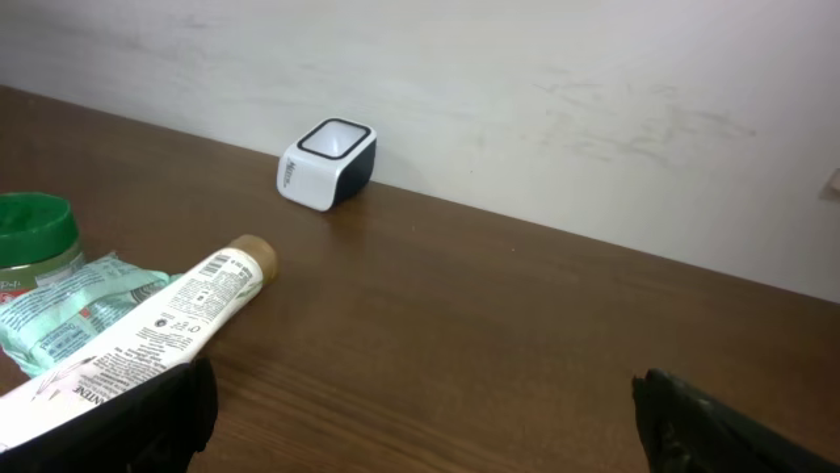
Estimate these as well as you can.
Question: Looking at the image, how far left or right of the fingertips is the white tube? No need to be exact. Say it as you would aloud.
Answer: left seventeen centimetres

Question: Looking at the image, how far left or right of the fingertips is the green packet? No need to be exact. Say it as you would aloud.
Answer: left twenty-three centimetres

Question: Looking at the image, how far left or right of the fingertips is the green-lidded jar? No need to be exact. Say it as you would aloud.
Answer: left twenty-five centimetres

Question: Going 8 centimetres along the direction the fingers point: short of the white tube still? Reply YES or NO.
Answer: YES

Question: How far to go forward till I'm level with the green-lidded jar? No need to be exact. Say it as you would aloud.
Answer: seventeen centimetres

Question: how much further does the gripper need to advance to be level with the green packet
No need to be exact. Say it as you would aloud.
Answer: fifteen centimetres

